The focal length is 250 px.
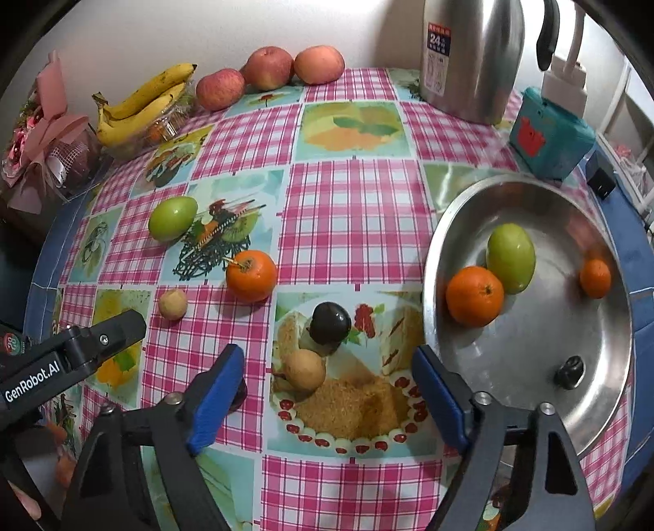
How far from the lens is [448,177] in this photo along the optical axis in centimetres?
19.8

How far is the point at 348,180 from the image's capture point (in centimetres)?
20.9

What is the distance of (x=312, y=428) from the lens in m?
0.144

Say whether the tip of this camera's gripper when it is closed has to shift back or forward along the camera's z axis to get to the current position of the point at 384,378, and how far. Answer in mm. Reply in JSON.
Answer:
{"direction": "forward", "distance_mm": 21}

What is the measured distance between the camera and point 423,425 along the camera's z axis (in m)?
0.135

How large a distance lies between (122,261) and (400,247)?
29.6 cm

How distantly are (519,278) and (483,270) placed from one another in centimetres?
3.0

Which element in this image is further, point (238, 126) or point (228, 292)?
point (238, 126)

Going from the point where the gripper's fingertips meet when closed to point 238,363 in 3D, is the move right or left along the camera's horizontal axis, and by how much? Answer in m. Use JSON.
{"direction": "left", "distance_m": 0.043}

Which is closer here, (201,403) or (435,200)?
(201,403)

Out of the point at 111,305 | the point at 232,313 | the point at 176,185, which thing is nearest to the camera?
the point at 232,313

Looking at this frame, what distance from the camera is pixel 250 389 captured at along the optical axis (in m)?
0.158

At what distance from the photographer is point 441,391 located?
0.079m

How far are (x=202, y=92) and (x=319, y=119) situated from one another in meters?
0.204

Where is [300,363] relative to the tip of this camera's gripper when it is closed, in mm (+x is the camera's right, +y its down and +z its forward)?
(-16, 12, 11)

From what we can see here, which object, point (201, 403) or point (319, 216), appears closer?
point (201, 403)

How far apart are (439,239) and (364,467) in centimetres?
15.5

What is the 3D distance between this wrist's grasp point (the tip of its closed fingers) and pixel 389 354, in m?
0.049

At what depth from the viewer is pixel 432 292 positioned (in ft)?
0.436

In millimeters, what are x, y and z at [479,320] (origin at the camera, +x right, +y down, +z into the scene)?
(93, 24, 130)

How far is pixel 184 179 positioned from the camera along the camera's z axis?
246 mm

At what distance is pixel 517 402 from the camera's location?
0.126 m

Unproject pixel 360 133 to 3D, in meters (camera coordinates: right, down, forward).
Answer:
(0.036, -0.155, 0.229)

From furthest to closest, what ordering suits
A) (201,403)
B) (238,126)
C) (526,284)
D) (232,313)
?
1. (238,126)
2. (232,313)
3. (526,284)
4. (201,403)

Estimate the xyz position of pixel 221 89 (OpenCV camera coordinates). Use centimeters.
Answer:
(-15.5, -28.2, 26.6)

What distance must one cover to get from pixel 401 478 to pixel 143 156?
0.521 metres

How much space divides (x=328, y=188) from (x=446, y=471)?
0.242 metres
